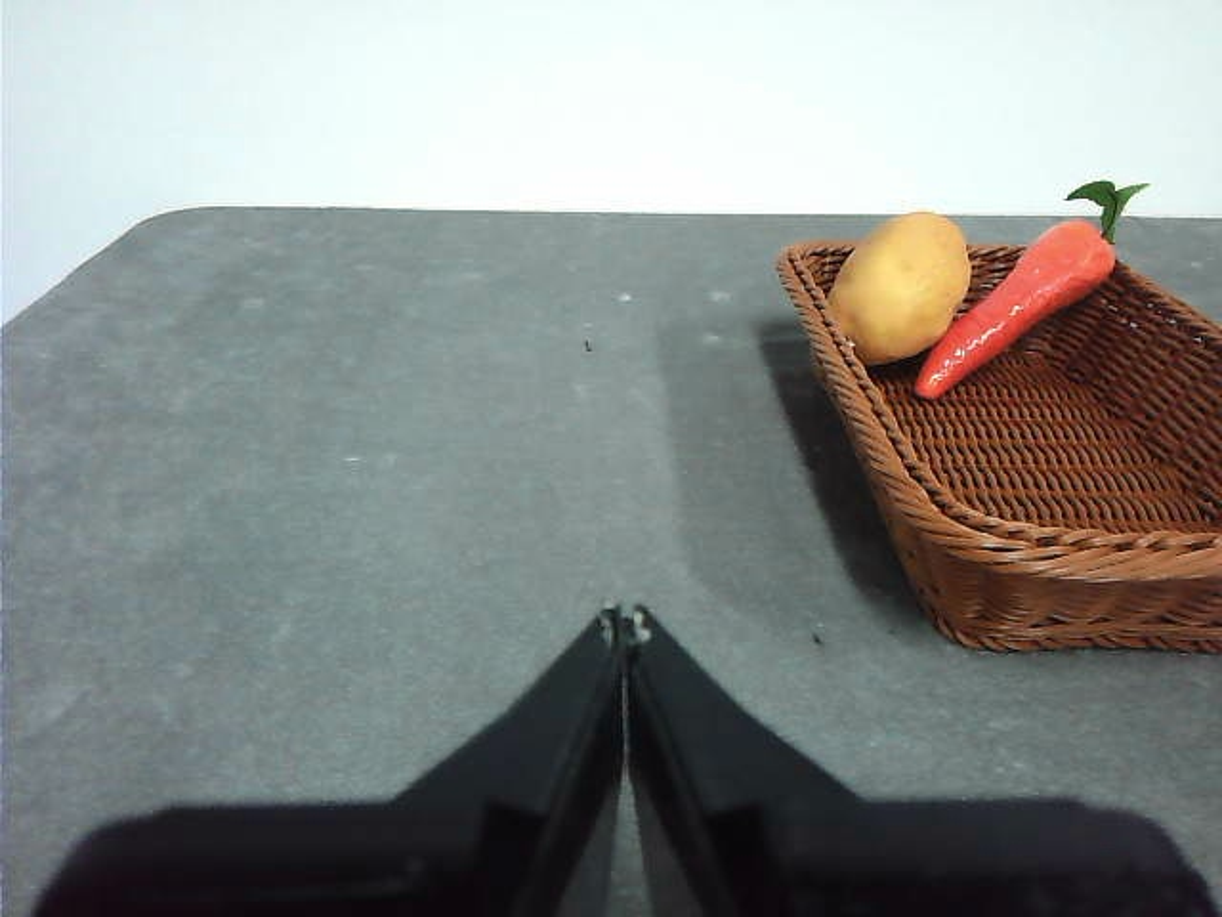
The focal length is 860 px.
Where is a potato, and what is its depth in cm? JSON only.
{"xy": [902, 285], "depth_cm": 42.7}
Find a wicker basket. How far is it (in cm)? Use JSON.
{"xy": [1051, 495], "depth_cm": 37.9}
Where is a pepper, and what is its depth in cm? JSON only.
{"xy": [1066, 262], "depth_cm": 45.9}
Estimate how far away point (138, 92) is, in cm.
67.4
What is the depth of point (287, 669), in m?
0.289
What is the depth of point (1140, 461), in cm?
40.5
